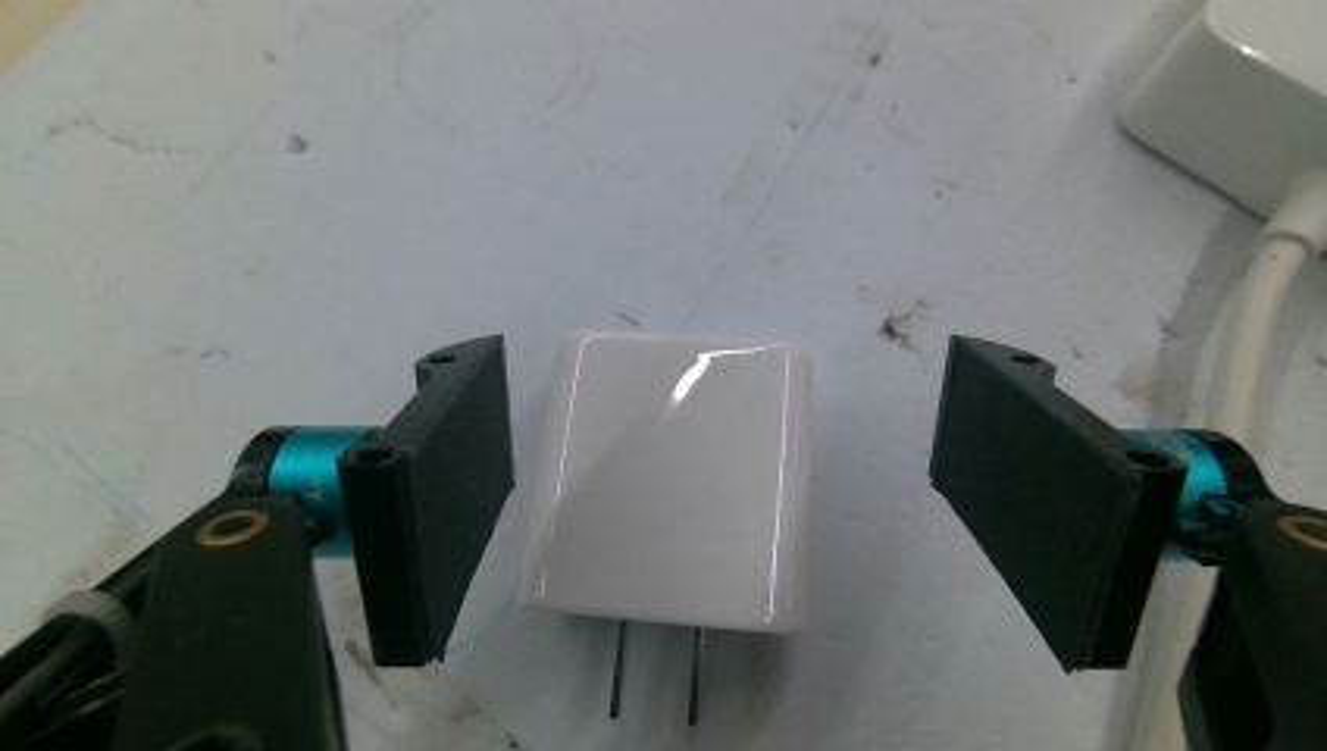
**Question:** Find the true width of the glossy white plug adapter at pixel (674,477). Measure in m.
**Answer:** about 0.044 metres

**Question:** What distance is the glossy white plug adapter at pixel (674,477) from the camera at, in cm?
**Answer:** about 11.2 centimetres

